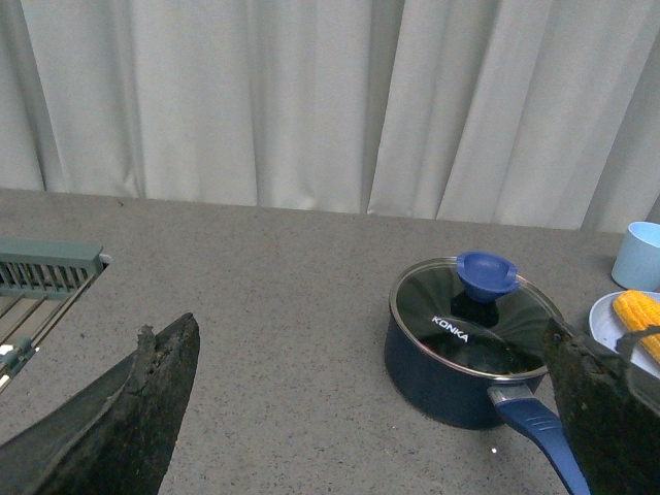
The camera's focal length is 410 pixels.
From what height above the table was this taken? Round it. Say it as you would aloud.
Fourteen inches

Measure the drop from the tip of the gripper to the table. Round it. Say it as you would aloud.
Eleven inches

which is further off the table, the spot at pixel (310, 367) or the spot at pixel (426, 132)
The spot at pixel (426, 132)

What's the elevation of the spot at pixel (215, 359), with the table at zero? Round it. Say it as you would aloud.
Zero inches

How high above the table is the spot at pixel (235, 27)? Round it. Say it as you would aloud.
Eleven inches

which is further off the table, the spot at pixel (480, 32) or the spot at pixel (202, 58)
The spot at pixel (480, 32)

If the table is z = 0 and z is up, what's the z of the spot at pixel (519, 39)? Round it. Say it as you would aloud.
Twelve inches

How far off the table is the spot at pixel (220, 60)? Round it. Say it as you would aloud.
Nine inches

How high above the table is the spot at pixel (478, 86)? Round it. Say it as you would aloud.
Nine inches

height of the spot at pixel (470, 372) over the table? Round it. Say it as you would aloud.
Three inches

